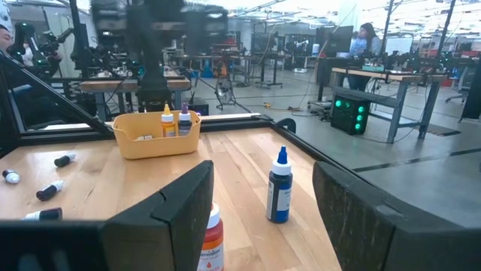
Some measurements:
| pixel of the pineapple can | no pineapple can in this image |
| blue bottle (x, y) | 279,191 |
